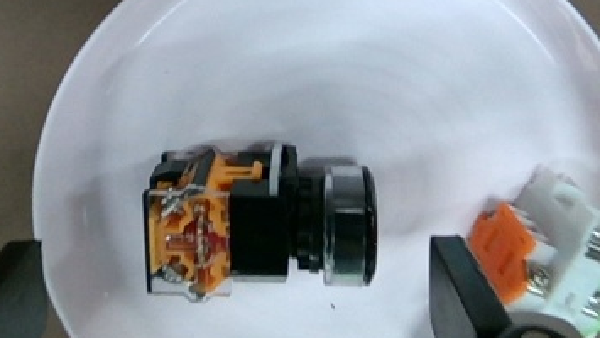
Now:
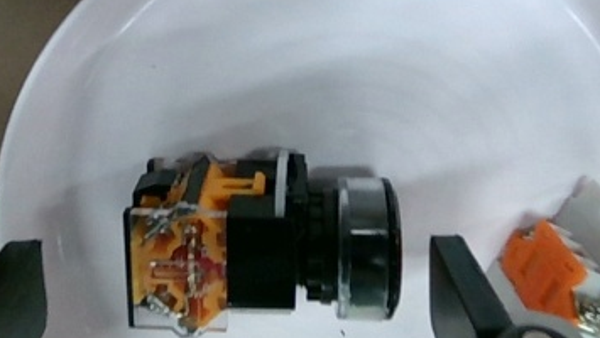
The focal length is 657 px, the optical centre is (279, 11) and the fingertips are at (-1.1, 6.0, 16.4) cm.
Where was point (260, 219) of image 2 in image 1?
[257, 198]
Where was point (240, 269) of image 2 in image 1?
[241, 242]
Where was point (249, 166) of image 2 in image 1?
[248, 157]
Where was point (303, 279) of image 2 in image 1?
[294, 250]
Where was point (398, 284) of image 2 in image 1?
[373, 254]
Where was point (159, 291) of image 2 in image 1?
[173, 262]
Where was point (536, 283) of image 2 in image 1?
[496, 255]
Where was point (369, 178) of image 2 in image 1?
[351, 166]
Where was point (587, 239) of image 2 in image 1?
[539, 217]
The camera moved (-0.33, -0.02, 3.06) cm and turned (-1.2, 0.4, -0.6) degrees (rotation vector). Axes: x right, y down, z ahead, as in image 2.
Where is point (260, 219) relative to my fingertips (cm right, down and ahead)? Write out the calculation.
Same point in image 1: (257, 198)
Lens distortion: small
Without the rotation = (257, 198) rotated by (1.2, -0.4, 0.6) degrees = (251, 183)
Shift in y = 183 - 219 = -36 px
Pixels from centre = 183 - 11 = 172 px
Depth = (focal length × move down - pixels from centre × move ahead) / shift = (657 × (-0.02) - 172 × 3.06) / (-36) = (-13.14 - 526.32) / (-36) = -539.46 / (-36) = 15.0 cm
Right of the camera = (x - centre x) × depth / focal length = (260 - 279) × 15.0 / 657 = -0.4 cm
Down from the camera = (y - centre y) × depth / focal length = (219 - 11) × 15.0 / 657 = 4.7 cm
From the fingertips = (right, down, depth) - fingertips = (-0.4, 4.7, 15.0) - (-1.1, 6.0, 16.4) = (0.7, -1.3, -1.4) cm
If I closed now, would that point be between the fingertips? maybe
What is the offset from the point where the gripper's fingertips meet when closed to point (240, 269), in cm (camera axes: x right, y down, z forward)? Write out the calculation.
Same point in image 1: (241, 242)
Lens distortion: small
Without the rotation = (241, 242) rotated by (1.2, -0.4, 0.6) degrees = (234, 226)
Shift in y = 226 - 269 = -43 px
Pixels from centre = 226 - 11 = 215 px
Depth = (focal length × move down - pixels from centre × move ahead) / shift = (657 × (-0.02) - 215 × 3.06) / (-43) = (-13.14 - 657.9) / (-43) = -671.04 / (-43) = 15.6 cm
Right of the camera = (x - centre x) × depth / focal length = (240 - 279) × 15.6 / 657 = -0.9 cm
Down from the camera = (y - centre y) × depth / focal length = (269 - 11) × 15.6 / 657 = 6.1 cm
From the fingertips = (right, down, depth) - fingertips = (-0.9, 6.1, 15.6) - (-1.1, 6.0, 16.4) = (0.2, 0.1, -0.8) cm
If I closed now, would that point be between the fingertips? yes
